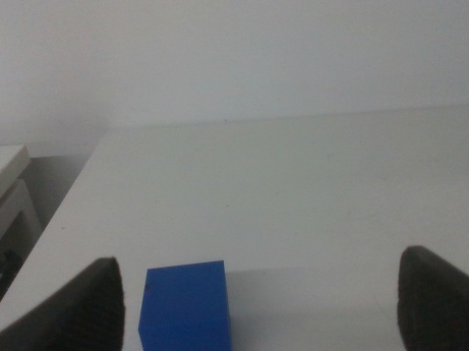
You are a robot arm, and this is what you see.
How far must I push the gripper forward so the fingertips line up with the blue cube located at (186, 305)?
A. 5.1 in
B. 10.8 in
A. 5.1 in
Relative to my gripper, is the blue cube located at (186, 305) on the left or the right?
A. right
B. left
B. left
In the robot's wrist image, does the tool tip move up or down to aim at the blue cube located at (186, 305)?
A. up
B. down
B. down
